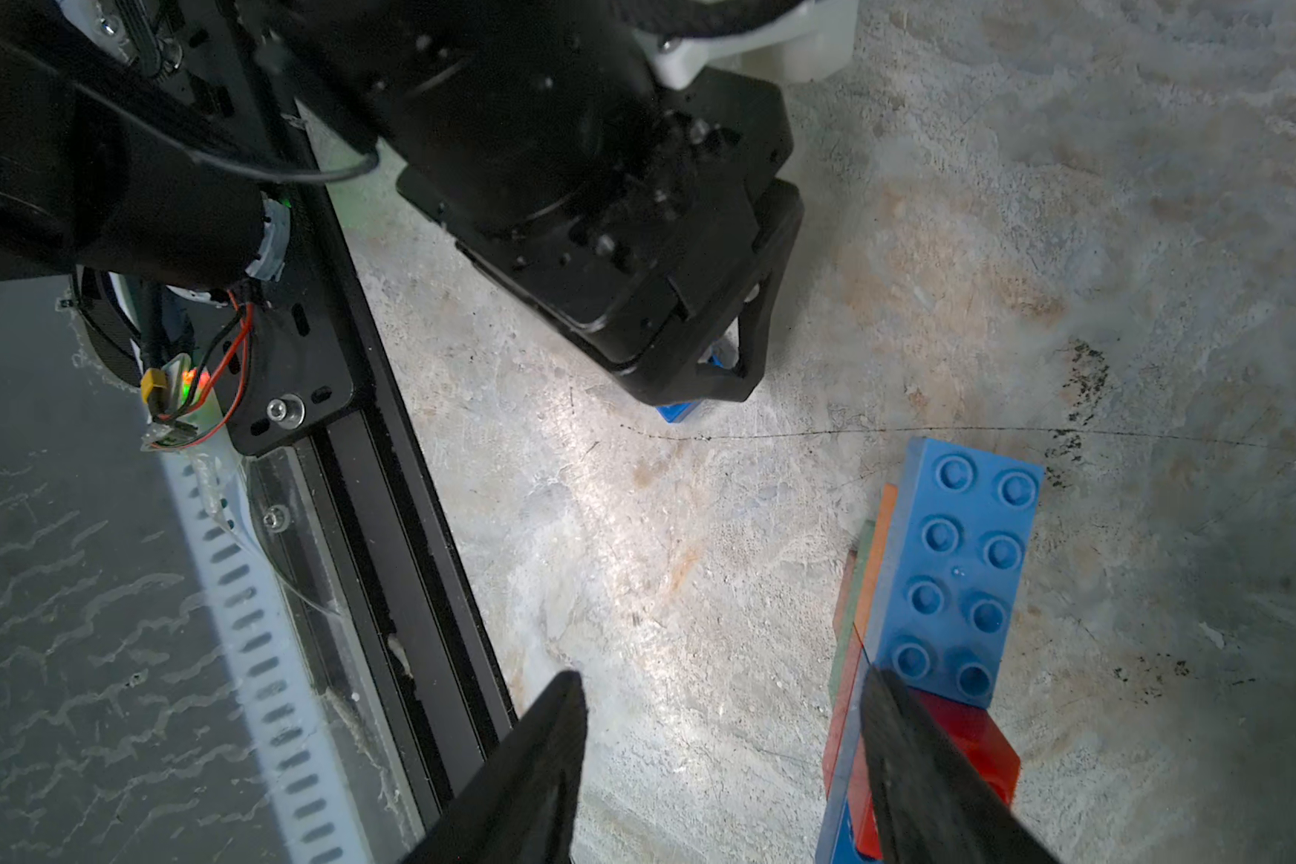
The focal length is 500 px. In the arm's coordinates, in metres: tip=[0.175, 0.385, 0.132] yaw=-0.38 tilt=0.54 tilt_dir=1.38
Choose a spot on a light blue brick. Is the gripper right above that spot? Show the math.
Light blue brick: pixel (945, 599)
Spot straight below the gripper: (742, 557)
Error right in the image ≈ 0.058 m
Error up in the image ≈ 0.008 m, after correcting for the viewing angle (in raw pixels, the point is below the landing spot)
Image right, in the arm's axes = (cos(yaw), sin(yaw)) = (cos(-0.38), sin(-0.38)) = (0.929, -0.371)
Image up, in the arm's axes = (-sin(yaw), cos(yaw)) = (0.371, 0.929)
Move = error right * image right + error up * image up = 0.058 * (0.929, -0.371) + 0.008 * (0.371, 0.929) = (0.057, -0.014) m
Target = tip + move = (0.175, 0.385) + (0.057, -0.014) = (0.232, 0.371) m
Distance to move = sqrt(0.057^2 + (-0.014)^2) = 0.059 m
Lined up (within 0.02 m)? 0.059 >= 0.02, so no
